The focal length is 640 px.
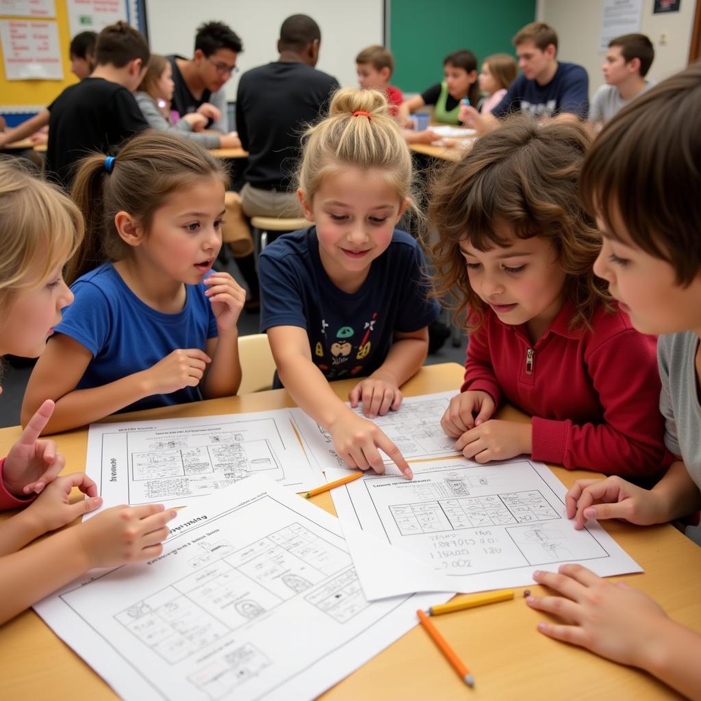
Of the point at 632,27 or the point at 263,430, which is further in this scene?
the point at 632,27

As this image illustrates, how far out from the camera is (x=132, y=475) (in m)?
0.94

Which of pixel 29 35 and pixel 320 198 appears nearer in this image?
pixel 320 198

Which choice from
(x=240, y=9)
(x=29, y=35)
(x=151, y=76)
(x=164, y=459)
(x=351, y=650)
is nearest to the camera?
(x=351, y=650)

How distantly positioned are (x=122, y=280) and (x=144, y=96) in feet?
8.13

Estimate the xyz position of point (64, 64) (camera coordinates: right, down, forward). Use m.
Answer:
(-2.06, -2.05, 4.63)

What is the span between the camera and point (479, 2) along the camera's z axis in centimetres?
621

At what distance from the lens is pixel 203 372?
4.28ft

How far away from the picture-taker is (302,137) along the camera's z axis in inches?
57.1

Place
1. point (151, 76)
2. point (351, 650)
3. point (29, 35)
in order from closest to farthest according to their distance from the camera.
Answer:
point (351, 650)
point (151, 76)
point (29, 35)

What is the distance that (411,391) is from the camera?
1.28 metres

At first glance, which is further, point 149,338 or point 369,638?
point 149,338

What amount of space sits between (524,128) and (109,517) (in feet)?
2.78

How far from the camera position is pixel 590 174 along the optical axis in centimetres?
70

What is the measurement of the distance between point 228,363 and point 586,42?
20.5 ft

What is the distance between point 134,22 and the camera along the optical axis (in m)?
4.88

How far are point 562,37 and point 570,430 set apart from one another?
21.9 feet

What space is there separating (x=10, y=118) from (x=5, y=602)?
4.81m

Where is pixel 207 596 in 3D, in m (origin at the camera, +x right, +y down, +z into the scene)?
(-0.15, 0.26, 0.69)

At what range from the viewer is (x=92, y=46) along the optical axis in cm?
380

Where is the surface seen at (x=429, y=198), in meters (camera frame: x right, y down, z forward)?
(0.14, -0.28, 1.17)

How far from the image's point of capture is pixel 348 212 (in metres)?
1.26

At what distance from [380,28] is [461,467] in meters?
5.71
